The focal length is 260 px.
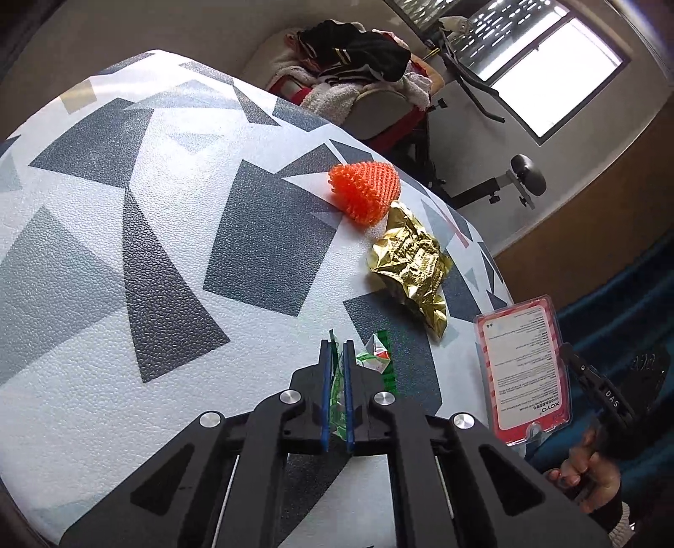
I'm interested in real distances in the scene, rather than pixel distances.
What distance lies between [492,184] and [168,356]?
1.20 meters

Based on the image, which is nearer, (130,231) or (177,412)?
(177,412)

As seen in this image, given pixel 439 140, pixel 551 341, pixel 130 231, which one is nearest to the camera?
pixel 130 231

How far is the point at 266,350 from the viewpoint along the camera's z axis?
0.14m

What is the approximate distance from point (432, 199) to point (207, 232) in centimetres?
49.4

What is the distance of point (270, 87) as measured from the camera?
690 mm

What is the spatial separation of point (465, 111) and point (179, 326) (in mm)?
1549

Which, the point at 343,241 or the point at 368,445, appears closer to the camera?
the point at 368,445

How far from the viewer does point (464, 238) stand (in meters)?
0.51

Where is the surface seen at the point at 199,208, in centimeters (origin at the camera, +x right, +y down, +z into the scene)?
(-9.6, -5.1, 16.0)

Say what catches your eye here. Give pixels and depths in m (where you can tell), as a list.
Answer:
- table (126,253): 0.112 m
- creased gold foil packet (408,266): 0.237 m
- orange foam fruit net (364,190)
- crumpled plastic snack wrapper (370,358)

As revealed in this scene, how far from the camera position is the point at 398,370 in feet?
0.63

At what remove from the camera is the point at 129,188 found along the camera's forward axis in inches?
5.08

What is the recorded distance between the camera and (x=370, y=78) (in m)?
0.62

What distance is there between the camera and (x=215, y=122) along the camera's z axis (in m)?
0.22

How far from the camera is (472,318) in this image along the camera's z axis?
0.33m

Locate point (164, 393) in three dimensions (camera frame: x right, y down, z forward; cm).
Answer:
(-8.0, 5.3, 9.4)

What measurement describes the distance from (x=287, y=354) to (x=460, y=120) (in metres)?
1.49
